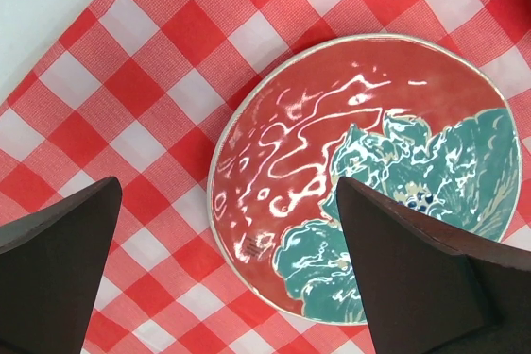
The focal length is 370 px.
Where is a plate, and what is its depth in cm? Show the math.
Location: (386, 110)
Endpoints: (223, 254), (495, 87)
Size in pixels = sqrt((495 - 223)**2 + (254 - 87)**2) = 319 px
Real size ~ 21.3 cm
Depth = focal length * real size / size in pixels = 370 * 21.3 / 319 = 24.7 cm
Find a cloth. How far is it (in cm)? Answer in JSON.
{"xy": [130, 98], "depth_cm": 25.6}
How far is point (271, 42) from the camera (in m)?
0.24
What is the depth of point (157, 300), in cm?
30.5
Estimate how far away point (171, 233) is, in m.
0.29
